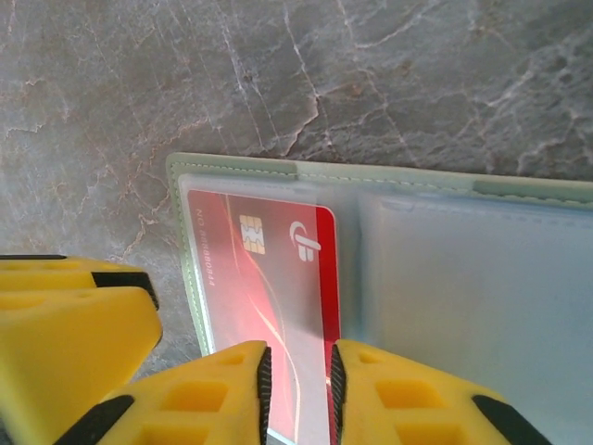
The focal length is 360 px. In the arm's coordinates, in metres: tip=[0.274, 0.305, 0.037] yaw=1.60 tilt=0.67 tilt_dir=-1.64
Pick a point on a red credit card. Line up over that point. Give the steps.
Red credit card: pixel (266, 252)
Spot straight below the gripper: (318, 340)
Gap right in the picture ≈ -0.017 m
Gap up in the picture ≈ 0.022 m
Picture right, in the arm's axes = (cos(yaw), sin(yaw)) = (cos(1.60), sin(1.60)) = (-0.029, 1.000)
Picture up, in the arm's axes = (-sin(yaw), cos(yaw)) = (-1.000, -0.029)
Move = gap right * picture right + gap up * picture up = -0.017 * (-0.029, 1.000) + 0.022 * (-1.000, -0.029) = (-0.022, -0.018) m
Target = tip + move = (0.274, 0.305) + (-0.022, -0.018) = (0.252, 0.287) m
Length of the move = sqrt((-0.022)^2 + (-0.018)^2) = 0.028 m
Lined up already (within 0.02 m)? 0.028 >= 0.02, so no
